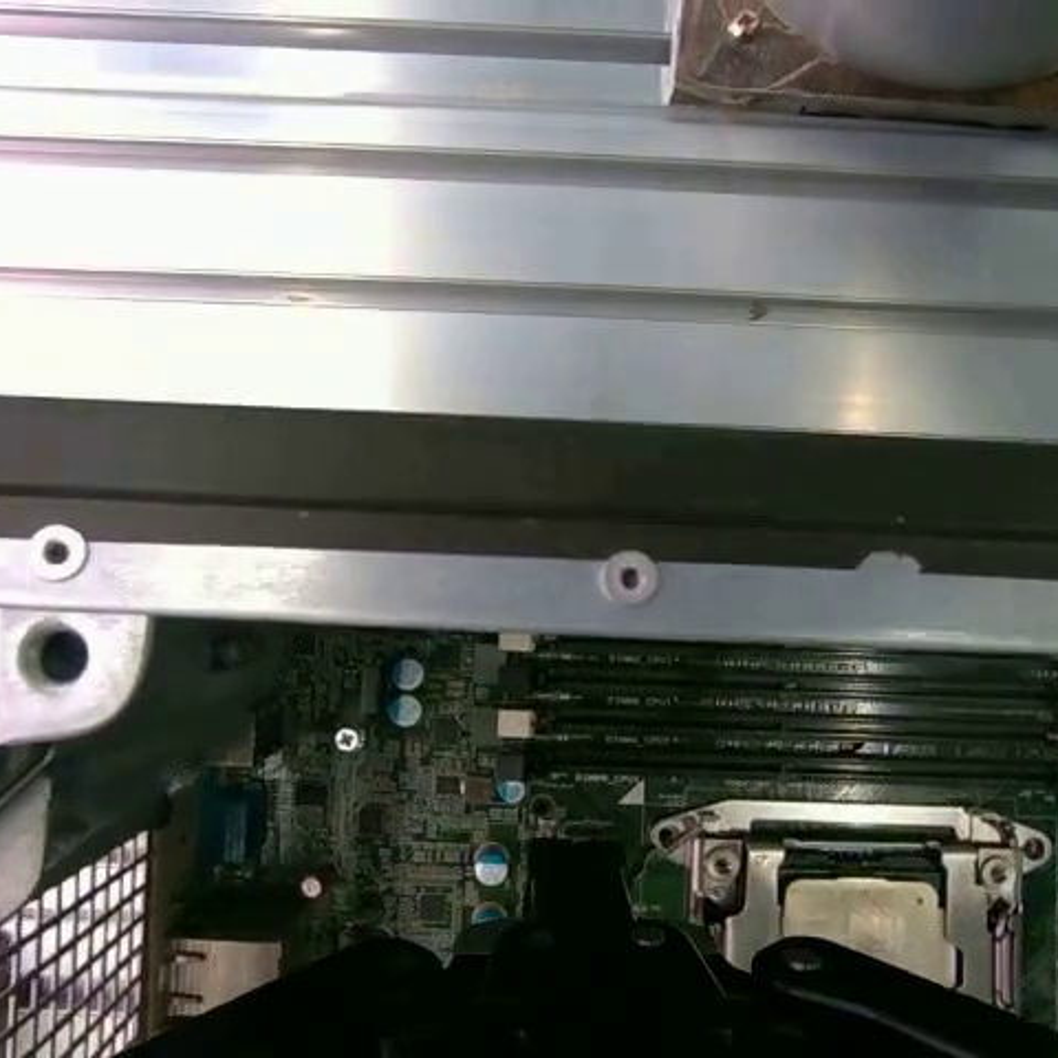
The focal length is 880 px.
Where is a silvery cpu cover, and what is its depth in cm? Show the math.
Pixel: (840, 834)
Edge pixels: (648, 854), (1020, 914)
Apparent size = √((1020 − 648)² + (914 − 854)²) = 377 px
Physical size ≈ 9.4 cm
Depth = focal length × physical size ÷ apparent size = 880 × 9.4 ÷ 377 = 21.9 cm
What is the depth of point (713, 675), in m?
0.222
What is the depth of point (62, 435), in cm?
7.6
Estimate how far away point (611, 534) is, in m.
0.077
